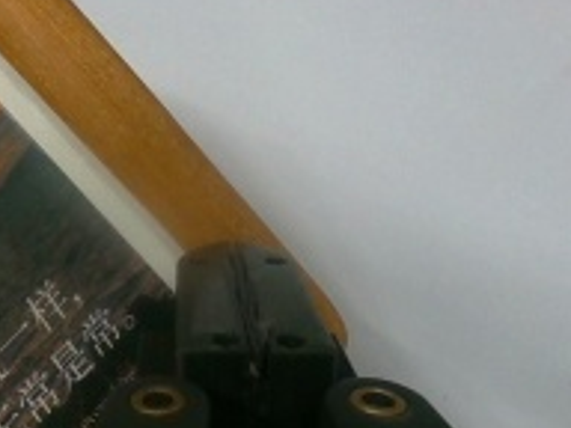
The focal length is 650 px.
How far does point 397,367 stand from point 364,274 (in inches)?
0.86

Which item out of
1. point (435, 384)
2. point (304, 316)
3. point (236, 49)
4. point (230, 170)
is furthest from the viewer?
point (236, 49)

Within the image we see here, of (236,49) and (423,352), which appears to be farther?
(236,49)

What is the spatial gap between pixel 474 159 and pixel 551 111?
2.5 cm

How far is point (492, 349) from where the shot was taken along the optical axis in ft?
0.460

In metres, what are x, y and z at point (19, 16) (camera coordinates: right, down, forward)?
(-0.039, -0.029, 0.093)

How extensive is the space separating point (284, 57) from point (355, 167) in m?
0.041

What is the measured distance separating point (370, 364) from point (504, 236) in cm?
4.4

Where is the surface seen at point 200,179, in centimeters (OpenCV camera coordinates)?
(-1.4, -0.6, 10.9)

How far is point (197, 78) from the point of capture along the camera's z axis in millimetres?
178

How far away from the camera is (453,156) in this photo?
16.8 centimetres

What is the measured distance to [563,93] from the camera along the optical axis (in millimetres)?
180

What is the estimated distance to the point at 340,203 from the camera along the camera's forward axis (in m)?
0.158

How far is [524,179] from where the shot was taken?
0.540ft

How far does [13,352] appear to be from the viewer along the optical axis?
0.090 meters

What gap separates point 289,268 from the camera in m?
0.098

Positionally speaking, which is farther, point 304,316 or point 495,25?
point 495,25

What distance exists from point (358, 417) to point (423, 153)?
107 mm

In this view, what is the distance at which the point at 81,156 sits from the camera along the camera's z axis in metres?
0.099

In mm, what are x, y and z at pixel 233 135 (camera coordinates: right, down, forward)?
(-14, -20, 168)

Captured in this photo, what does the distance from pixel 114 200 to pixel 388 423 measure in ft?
0.183

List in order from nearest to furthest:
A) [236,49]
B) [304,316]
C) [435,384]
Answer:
[304,316], [435,384], [236,49]

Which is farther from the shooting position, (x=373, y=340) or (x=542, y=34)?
(x=542, y=34)
